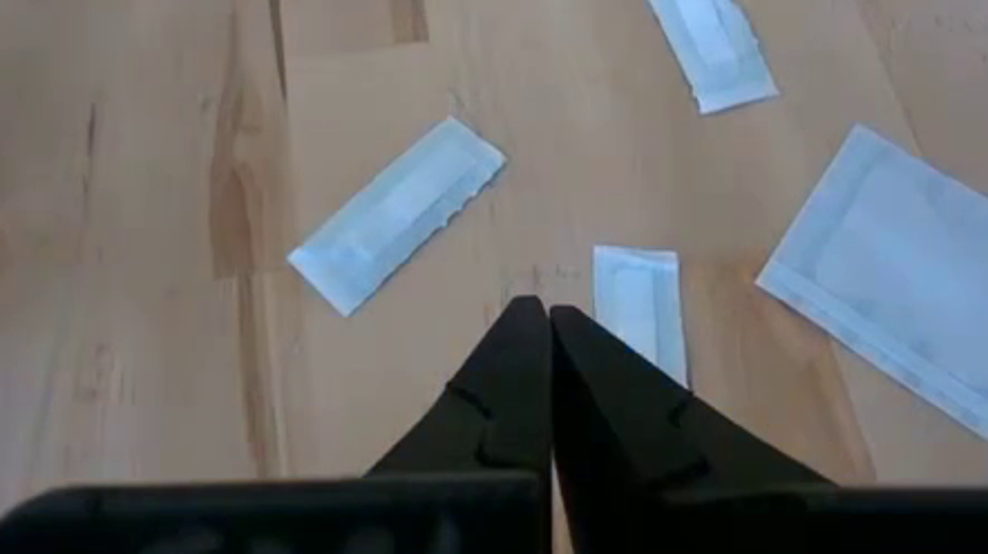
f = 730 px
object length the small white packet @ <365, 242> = 6 cm
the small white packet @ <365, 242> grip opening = 2 cm
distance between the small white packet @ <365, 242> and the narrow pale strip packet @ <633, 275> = 7 cm
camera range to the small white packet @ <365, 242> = 19 cm
